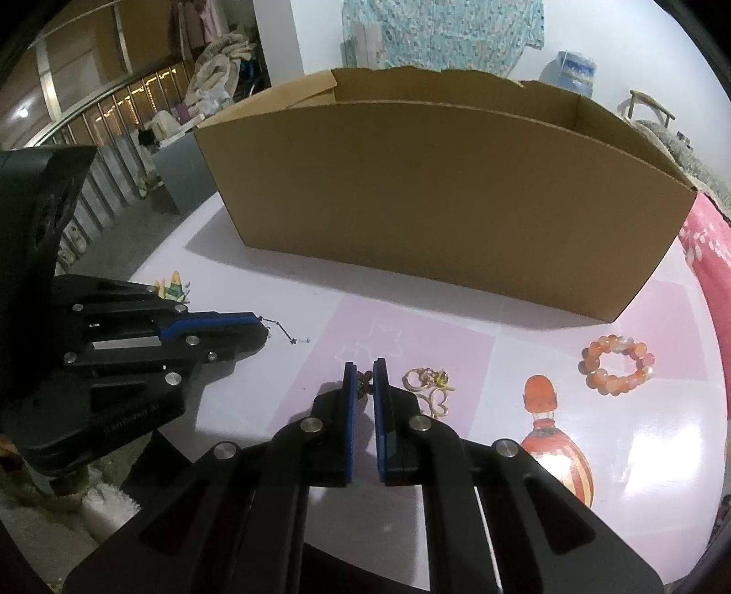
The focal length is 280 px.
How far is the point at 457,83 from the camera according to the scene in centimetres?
21.9

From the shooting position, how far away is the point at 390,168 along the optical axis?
12.1 cm

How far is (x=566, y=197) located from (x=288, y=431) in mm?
141

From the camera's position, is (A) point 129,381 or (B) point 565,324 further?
(B) point 565,324

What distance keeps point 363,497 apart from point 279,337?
102 mm

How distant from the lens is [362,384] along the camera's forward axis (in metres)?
0.139

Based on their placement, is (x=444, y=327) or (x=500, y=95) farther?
(x=500, y=95)

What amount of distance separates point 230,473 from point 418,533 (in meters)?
0.091

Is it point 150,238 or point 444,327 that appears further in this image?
point 150,238

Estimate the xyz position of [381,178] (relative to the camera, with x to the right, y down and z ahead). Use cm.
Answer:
(0.9, -6.0, 12.7)

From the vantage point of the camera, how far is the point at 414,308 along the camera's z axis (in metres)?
0.166

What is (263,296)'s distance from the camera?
18.6cm

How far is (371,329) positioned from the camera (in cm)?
16.1

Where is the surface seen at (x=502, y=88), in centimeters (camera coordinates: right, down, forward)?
(14.6, -22.2, 20.2)

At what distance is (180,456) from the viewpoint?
120 millimetres

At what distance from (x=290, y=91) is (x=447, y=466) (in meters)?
0.294

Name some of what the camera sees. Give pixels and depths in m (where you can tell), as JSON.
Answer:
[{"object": "orange bead bracelet", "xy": [616, 365]}, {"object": "railing", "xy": [114, 118]}, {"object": "heart charm", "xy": [429, 389], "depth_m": 0.135}, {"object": "orange bottle", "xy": [552, 439], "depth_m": 0.105}]

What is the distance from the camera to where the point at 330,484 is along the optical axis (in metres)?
0.066
